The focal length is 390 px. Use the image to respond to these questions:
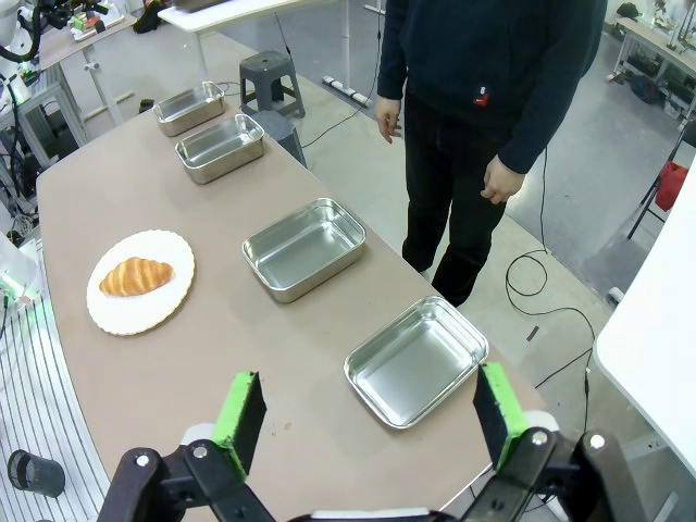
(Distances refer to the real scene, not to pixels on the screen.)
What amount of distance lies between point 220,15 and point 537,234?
1.888m

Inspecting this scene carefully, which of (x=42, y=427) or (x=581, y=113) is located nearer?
(x=42, y=427)

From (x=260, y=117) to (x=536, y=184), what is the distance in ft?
5.114

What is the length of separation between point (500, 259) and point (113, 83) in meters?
3.568

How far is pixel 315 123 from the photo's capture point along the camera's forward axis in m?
2.418

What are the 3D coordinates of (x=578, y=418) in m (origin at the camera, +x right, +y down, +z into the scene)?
(0.912, 0.596, 1.306)

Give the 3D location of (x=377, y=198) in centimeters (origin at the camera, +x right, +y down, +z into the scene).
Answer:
(15.1, -36.3, 201.7)

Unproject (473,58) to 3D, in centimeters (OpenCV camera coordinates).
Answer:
(24.4, -41.1, 66.9)

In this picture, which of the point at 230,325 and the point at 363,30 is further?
the point at 363,30

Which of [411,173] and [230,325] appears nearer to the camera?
[230,325]

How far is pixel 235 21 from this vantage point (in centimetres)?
149.8

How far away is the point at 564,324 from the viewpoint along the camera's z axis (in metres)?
1.554

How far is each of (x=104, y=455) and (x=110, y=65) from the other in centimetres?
424.4

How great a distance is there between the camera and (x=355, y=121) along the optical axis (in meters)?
2.432

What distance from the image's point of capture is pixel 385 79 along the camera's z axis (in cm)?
95.5

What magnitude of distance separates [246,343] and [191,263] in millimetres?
185

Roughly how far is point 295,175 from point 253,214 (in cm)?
12.9

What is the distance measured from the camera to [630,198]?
201.4 cm

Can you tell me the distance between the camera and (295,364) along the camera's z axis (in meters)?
0.566

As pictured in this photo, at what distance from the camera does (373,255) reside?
0.678m

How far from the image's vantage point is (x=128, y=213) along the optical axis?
2.471 ft

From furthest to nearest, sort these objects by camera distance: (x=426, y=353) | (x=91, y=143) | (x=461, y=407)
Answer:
(x=91, y=143), (x=426, y=353), (x=461, y=407)

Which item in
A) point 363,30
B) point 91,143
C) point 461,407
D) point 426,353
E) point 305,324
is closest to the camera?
point 461,407
